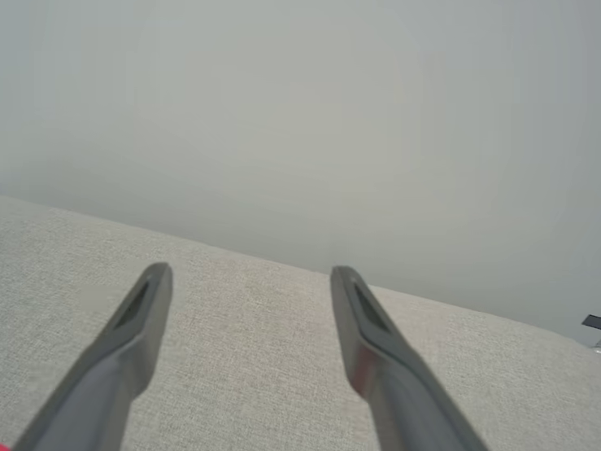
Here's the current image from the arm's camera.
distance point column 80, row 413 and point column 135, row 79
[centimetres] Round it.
Approximately 64 cm.
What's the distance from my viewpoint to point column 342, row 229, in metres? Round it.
Approximately 0.65 m.
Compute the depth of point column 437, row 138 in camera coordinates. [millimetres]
557 mm, roughly.
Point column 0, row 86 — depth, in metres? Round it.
0.67 m.
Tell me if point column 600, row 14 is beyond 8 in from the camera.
Yes.
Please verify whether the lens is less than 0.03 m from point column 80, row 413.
No.
